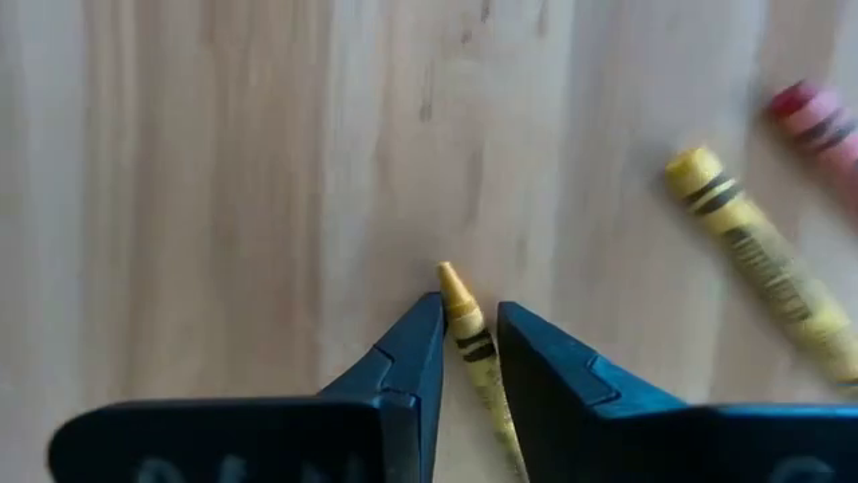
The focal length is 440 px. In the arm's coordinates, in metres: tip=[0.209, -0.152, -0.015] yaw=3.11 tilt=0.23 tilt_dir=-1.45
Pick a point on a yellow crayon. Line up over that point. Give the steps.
Yellow crayon: at (463, 315)
Spot straight below the gripper: (478, 316)
Gap right in the picture: about -0.004 m
Gap up in the picture: about 0.002 m
Picture right, in the arm's axes = (cos(yaw), sin(yaw)) = (cos(3.11), sin(3.11)) = (-1.000, 0.032)
Picture up, in the arm's axes = (-sin(yaw), cos(yaw)) = (-0.032, -1.000)
Move = gap right * picture right + gap up * picture up = -0.004 * (-1.000, 0.032) + 0.002 * (-0.032, -1.000) = (0.004, -0.002) m
New position = tip + move = (0.209, -0.152) + (0.004, -0.002) = (0.213, -0.154) m
Distance to move = sqrt(0.004^2 + (-0.002)^2) = 0.004 m
Lined up before moving (within 0.02 m)? 0.004 < 0.02, so yes
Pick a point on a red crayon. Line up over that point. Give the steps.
Red crayon: at (811, 114)
Spot straight below the gripper: (478, 316)
Gap right in the picture: about 0.075 m
Gap up in the picture: about 0.048 m
Picture right, in the arm's axes = (cos(yaw), sin(yaw)) = (cos(3.11), sin(3.11)) = (-1.000, 0.032)
Picture up, in the arm's axes = (-sin(yaw), cos(yaw)) = (-0.032, -1.000)
Move = gap right * picture right + gap up * picture up = 0.075 * (-1.000, 0.032) + 0.048 * (-0.032, -1.000) = (-0.077, -0.046) m
New position = tip + move = (0.209, -0.152) + (-0.077, -0.046) = (0.132, -0.198) m
Distance to move = sqrt((-0.077)^2 + (-0.046)^2) = 0.090 m
Lined up before moving (within 0.02 m)? 0.090 >= 0.02, so no
